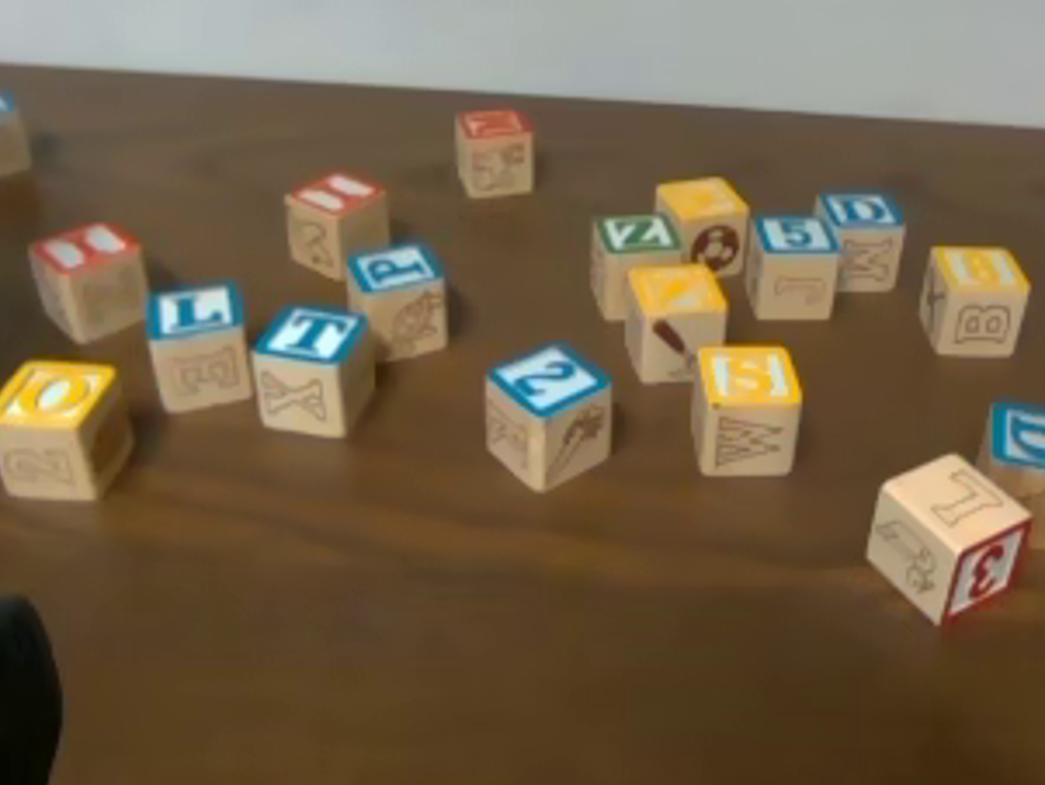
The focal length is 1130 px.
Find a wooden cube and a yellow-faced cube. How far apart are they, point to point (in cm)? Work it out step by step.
Wooden cube: pixel (946, 550), depth ≈ 30.1 cm
Yellow-faced cube: pixel (977, 279), depth ≈ 40.7 cm
Gap across the image ≈ 8.5 cm
Depth gap = 40.7 − 30.1 = 10.6 cm
Total distance = √(gap across the image² + depth gap²) = √(8.5² + 10.6²) = 13.6 cm
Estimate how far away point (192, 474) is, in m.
0.354
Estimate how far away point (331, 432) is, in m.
0.370
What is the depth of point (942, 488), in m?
0.314
